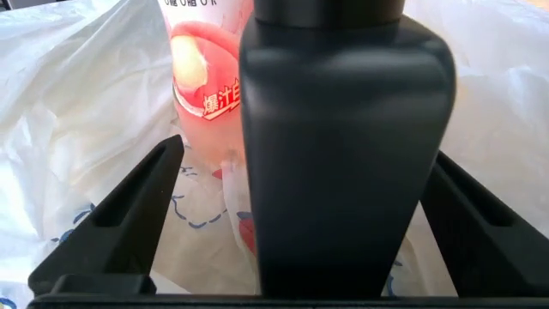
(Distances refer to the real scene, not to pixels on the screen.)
How far is the point at (x=113, y=167) away from the point at (x=75, y=89)? Reply in plain English.
Taking depth into account, the point at (x=113, y=167) and the point at (x=75, y=89) are 57 millimeters apart.
I'd like the distance from the camera to the point at (x=87, y=125). Reply in plain English.
The distance from the camera to the point at (x=87, y=125) is 170 millimeters.
Estimate how far the point at (x=91, y=87) lies from the point at (x=87, y=125) in the physical scene. Reply in plain English.
The estimated distance from the point at (x=91, y=87) to the point at (x=87, y=125) is 25 millimeters.
Give me the range from the camera to the point at (x=113, y=167). Reply in plain English.
The z-distance from the camera to the point at (x=113, y=167) is 160 millimeters.
Give me the depth of the point at (x=91, y=87). Reply in plain English.
From the look of it, the point at (x=91, y=87) is 176 millimeters from the camera.
